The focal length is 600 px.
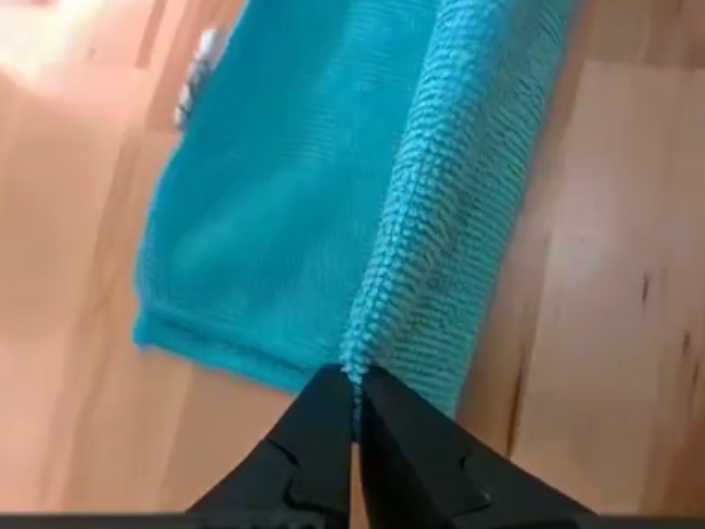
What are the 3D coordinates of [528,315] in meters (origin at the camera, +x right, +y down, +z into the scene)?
(0.044, 0.013, 0.153)

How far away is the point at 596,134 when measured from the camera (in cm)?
16.1

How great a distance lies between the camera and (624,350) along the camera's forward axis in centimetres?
14.6

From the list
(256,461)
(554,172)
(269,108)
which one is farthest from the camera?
(269,108)

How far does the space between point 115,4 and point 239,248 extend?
109 millimetres

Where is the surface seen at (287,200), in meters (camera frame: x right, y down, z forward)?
(-0.019, -0.018, 0.173)

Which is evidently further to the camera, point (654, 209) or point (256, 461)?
point (654, 209)

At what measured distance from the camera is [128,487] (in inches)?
6.51

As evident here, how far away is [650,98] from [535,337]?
0.223ft

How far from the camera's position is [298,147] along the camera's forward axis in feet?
0.583

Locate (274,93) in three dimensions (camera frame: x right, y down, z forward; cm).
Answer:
(-2.4, -5.2, 18.4)

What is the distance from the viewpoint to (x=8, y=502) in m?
0.173

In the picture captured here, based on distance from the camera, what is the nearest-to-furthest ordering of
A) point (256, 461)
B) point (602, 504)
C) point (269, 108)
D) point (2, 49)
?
point (256, 461)
point (602, 504)
point (269, 108)
point (2, 49)

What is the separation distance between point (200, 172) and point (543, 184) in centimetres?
9.7

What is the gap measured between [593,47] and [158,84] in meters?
0.132

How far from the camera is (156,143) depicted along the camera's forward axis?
0.629 feet

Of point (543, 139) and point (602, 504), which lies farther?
point (543, 139)

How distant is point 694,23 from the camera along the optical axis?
6.38 inches

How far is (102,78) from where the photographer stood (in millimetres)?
203

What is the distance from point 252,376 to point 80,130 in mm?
107

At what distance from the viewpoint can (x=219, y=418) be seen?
0.165 metres

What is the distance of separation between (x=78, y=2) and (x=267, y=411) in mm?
164

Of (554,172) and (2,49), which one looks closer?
(554,172)
